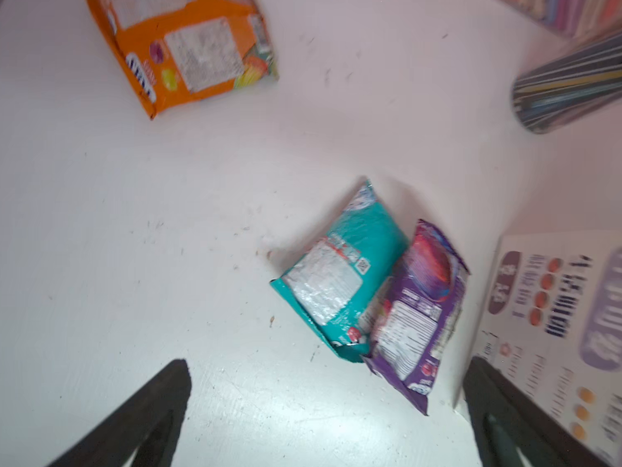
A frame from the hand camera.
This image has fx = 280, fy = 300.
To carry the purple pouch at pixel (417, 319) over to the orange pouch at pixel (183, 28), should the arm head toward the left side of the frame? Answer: yes
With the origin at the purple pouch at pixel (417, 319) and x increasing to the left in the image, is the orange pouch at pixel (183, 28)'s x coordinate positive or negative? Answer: positive
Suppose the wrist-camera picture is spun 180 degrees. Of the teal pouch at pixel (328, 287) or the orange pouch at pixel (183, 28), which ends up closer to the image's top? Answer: the teal pouch
